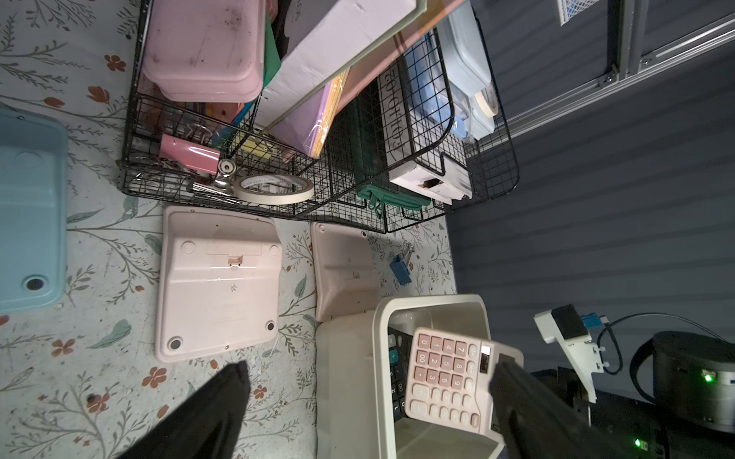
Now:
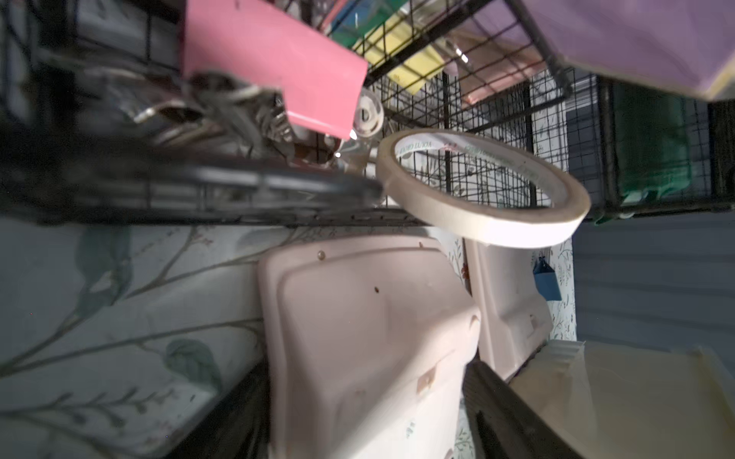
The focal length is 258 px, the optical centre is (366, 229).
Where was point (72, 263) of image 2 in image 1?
[125, 204]
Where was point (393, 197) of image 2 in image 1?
[234, 193]
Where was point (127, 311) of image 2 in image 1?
[137, 220]
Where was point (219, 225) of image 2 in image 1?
[169, 201]
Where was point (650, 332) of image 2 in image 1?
[510, 318]
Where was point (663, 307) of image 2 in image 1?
[513, 297]
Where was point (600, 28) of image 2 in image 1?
[295, 140]
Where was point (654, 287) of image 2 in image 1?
[507, 283]
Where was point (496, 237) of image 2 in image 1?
[259, 200]
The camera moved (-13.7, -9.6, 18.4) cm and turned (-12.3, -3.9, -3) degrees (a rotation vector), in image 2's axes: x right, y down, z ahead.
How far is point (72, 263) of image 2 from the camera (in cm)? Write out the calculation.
In image 1: (125, 204)
Lens distortion: small
Without the rotation = (125, 204) rotated by (12.3, 3.9, 3) degrees = (148, 137)
Parallax in y = 137 - 263 = -126 px
Pixels from centre = 137 - 229 = -92 px
Depth = (focal length × move down - pixels from centre × move ahead) / parallax = (258 × (-9.6) - (-92) × 18.4) / (-126) = (-2476.8 - (-1692.8)) / (-126) = -784 / (-126) = 6.2 cm
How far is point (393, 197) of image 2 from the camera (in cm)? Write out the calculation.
In image 1: (234, 193)
Lens distortion: small
Without the rotation = (234, 193) rotated by (12.3, 3.9, 3) degrees = (252, 129)
Parallax in x = 252 - 393 = -141 px
Pixels from centre = 252 - 366 = -114 px
Depth = (focal length × move right - pixels from centre × move ahead) / parallax = (258 × (-13.7) - (-114) × 18.4) / (-141) = (-3534.6 - (-2097.6)) / (-141) = -1437 / (-141) = 10.2 cm
